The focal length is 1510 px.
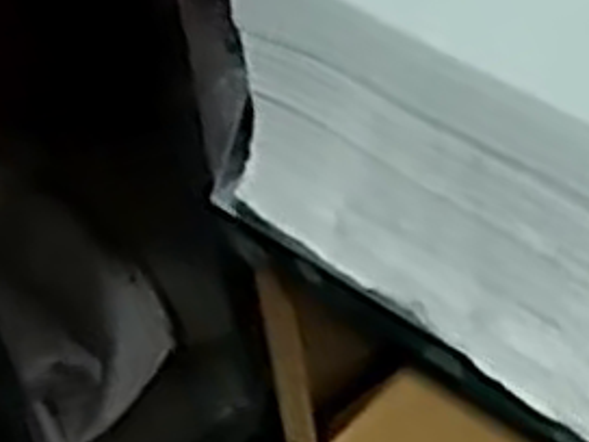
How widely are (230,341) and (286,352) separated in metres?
0.54

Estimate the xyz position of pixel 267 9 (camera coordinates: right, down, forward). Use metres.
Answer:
(-0.014, -0.110, 0.797)

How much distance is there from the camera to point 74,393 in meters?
1.52

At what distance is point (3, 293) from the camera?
155.8 cm

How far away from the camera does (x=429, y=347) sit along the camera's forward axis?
79.0 centimetres

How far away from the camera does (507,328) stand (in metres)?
0.75

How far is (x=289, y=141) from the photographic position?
2.758 feet

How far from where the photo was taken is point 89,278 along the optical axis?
5.196 feet

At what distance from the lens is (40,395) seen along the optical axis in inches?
59.02

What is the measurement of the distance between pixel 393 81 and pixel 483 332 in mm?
134

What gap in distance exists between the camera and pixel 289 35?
31.50 inches

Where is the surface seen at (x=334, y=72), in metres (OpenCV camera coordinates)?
(0.021, -0.077, 0.788)

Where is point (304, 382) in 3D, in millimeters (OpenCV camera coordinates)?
(8, 112, 1073)

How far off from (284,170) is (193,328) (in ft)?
2.51

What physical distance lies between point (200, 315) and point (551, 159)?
3.144ft

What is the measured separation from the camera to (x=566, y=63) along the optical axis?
90.7 cm
